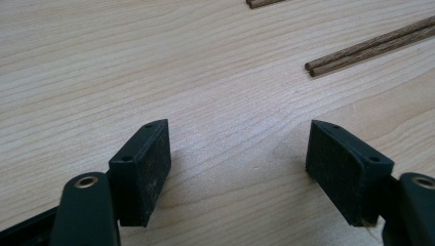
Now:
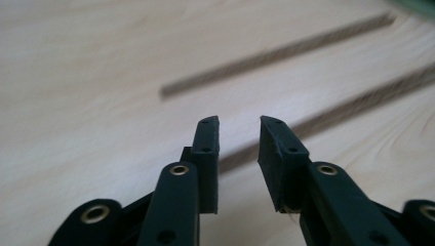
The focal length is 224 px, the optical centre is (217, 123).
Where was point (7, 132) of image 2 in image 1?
[95, 37]
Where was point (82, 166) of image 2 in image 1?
[181, 65]
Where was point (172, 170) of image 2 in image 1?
on the gripper
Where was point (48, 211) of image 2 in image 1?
[157, 103]
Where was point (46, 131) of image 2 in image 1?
[135, 36]
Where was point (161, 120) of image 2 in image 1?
[253, 27]
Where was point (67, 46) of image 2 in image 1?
out of view
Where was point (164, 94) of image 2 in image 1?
[250, 6]
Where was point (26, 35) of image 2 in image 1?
out of view
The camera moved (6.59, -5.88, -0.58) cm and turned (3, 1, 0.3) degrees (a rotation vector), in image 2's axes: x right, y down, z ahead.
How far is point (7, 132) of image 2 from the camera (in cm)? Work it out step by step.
Same point in image 1: (95, 37)
Lens distortion: small
Without the rotation = (95, 37) rotated by (-3, -1, -0.3) degrees = (92, 50)
Disparity in x = 92 - 7 = 85 px
Pixels from centre = 92 - 217 = -125 px
Depth = (focal length * move right - pixels from centre * move ahead) / disparity = (224 * 6.59 - (-125) * (-0.58)) / 85 = (1476.16 - 72.5) / 85 = 1403.66 / 85 = 16.5 cm
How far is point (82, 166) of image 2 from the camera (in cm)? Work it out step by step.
Same point in image 1: (181, 65)
Lens distortion: small
Without the rotation = (181, 65) rotated by (-3, -1, -0.3) degrees = (177, 77)
Disparity in x = 177 - 82 = 95 px
Pixels from centre = 177 - 217 = -40 px
Depth = (focal length * move right - pixels from centre * move ahead) / disparity = (224 * 6.59 - (-40) * (-0.58)) / 95 = (1476.16 - 23.2) / 95 = 1452.96 / 95 = 15.3 cm
